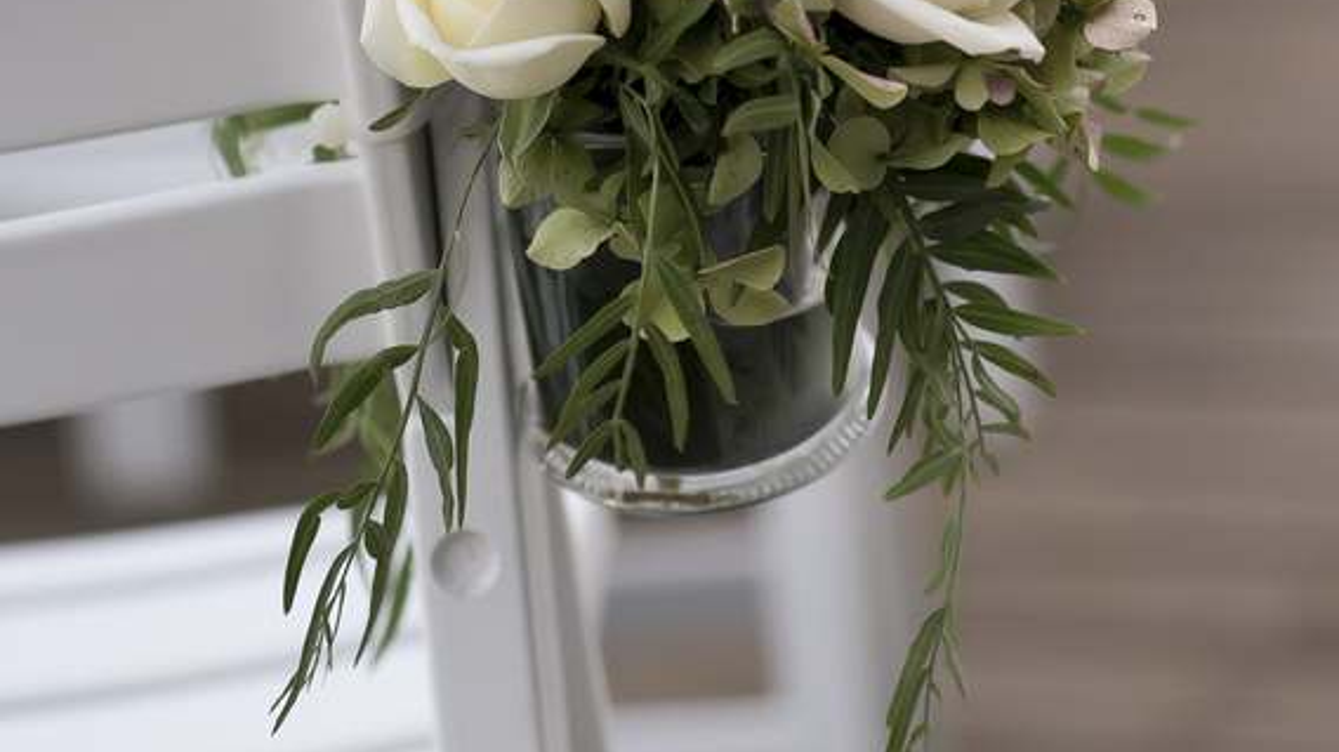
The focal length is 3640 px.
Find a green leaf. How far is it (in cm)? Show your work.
Location: (463, 399)
Opposite edges: (453, 312), (463, 519)
Span in pixels = √((463 - 453)² + (519 - 312)²) = 207 px
Physical span ≈ 4.9 cm
Distance from the camera = focal length · physical span / span in pixels = 3640 · 4.9 / 207 = 86.2 cm
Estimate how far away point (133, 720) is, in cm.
115.7
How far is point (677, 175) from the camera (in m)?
0.84
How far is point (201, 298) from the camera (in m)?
0.90
